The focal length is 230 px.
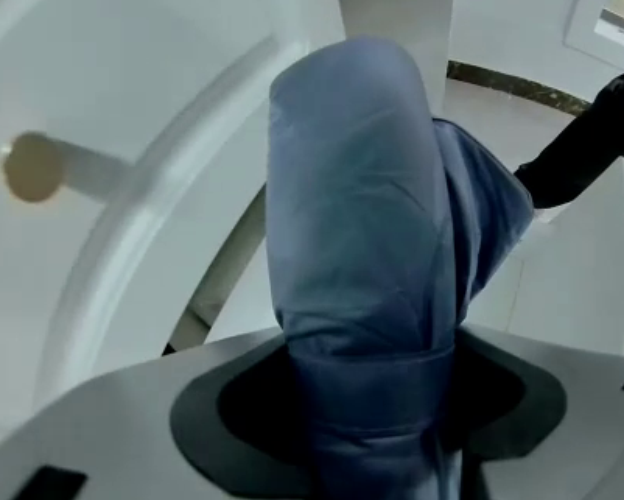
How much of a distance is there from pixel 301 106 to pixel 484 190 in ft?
0.303

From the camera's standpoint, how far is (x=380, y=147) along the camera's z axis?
0.076 meters

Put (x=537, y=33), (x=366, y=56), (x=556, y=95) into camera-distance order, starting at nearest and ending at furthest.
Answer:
(x=366, y=56)
(x=537, y=33)
(x=556, y=95)

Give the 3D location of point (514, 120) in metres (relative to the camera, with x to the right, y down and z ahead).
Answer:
(1.188, -0.761, 0.936)

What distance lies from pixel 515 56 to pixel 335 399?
185.1cm

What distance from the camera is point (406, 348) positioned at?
0.258ft

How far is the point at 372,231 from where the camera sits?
0.080 metres

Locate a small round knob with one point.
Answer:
[28,169]

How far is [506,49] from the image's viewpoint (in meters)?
0.783

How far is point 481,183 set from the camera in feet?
0.291

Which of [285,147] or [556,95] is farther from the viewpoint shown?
[556,95]

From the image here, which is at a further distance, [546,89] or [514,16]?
[546,89]

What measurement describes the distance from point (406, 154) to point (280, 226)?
56mm

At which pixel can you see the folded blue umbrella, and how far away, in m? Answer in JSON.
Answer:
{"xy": [355, 221], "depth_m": 0.081}

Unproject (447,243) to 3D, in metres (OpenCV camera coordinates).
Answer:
(0.050, -0.001, 0.078)

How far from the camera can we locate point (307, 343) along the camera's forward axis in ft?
0.298

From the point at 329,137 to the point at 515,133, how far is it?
5.042 ft

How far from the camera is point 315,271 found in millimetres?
89

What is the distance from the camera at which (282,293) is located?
0.097 meters
